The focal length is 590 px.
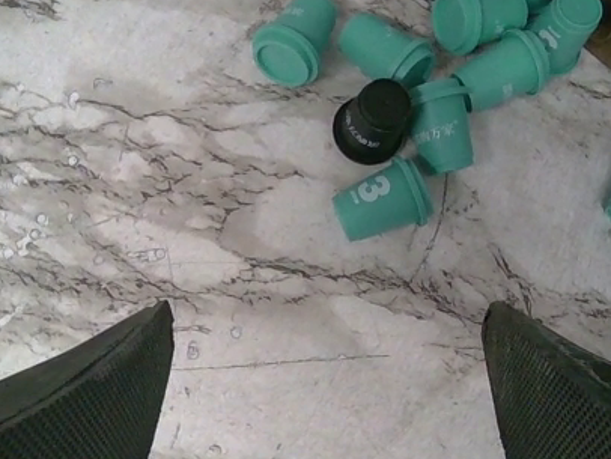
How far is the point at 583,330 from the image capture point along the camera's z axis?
0.299 metres

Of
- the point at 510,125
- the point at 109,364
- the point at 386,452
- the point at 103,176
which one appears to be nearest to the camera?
the point at 109,364

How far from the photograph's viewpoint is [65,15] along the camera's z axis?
317 millimetres

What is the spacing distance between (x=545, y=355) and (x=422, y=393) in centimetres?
19.3

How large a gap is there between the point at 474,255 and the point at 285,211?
3.97 inches

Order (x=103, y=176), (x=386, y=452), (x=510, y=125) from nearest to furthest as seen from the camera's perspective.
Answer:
1. (x=386, y=452)
2. (x=103, y=176)
3. (x=510, y=125)

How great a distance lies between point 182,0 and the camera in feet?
1.062

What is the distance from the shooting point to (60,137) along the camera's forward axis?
30.3cm

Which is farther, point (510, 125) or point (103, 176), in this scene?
point (510, 125)

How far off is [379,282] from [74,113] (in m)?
0.176

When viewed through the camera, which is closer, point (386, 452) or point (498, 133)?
point (386, 452)

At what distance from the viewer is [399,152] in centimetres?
31.0

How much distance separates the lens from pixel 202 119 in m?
0.310

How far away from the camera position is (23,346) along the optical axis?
0.280 m

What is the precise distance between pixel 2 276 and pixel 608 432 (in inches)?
10.98

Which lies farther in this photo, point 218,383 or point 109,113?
point 109,113

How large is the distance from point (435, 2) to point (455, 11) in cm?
1.6

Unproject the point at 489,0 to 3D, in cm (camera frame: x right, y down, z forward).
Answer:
(9.5, -11.8, 30.4)

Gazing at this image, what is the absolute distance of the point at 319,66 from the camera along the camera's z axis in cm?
29.6

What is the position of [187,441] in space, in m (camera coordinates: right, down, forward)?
(-0.055, 0.099, 0.275)

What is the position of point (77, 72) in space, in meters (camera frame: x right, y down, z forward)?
(-0.116, -0.080, 0.311)

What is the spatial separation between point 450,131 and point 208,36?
13.8cm

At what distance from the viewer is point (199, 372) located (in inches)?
11.12
